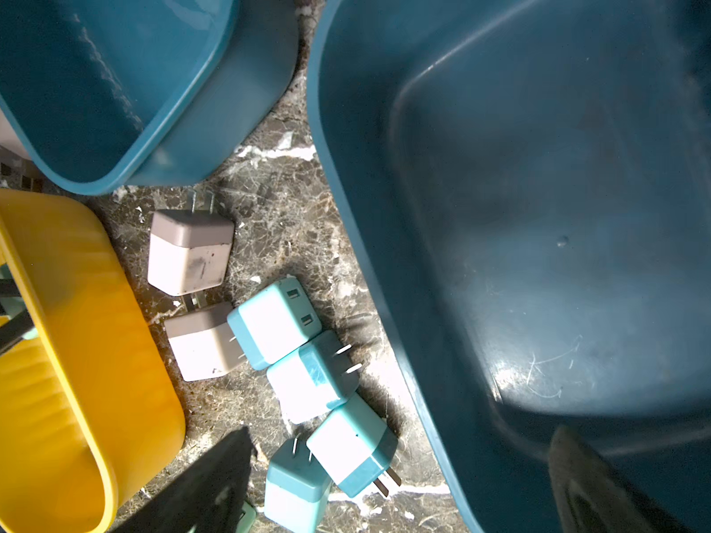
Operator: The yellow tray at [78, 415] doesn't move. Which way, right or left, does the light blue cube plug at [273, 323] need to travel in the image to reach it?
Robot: left
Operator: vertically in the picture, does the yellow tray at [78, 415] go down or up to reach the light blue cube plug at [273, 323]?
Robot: up
